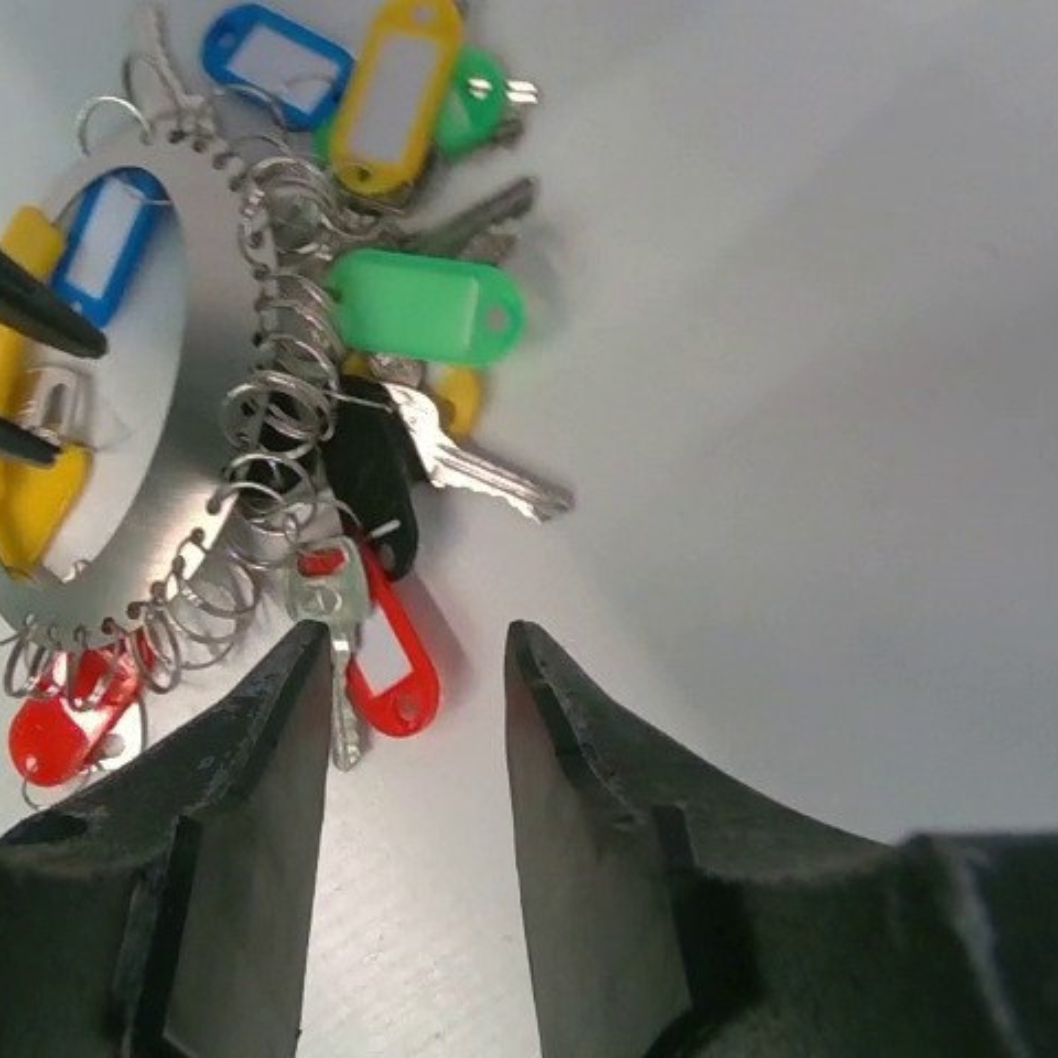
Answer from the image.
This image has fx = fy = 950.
If the image were rotated 180 degrees, which side of the red-tagged key at 58,732 would the yellow-tagged key at 375,148 be on, left or right?
left

To tow the blue tag at 117,214 toward the nearer side edge of the picture, do you pull it left?
yes

Suppose the red-tagged key at 58,732 stays put and the yellow-tagged key at 375,148 gets nudged away from it. Seen from the camera, does the yellow-tagged key at 375,148 slide left or right?
right

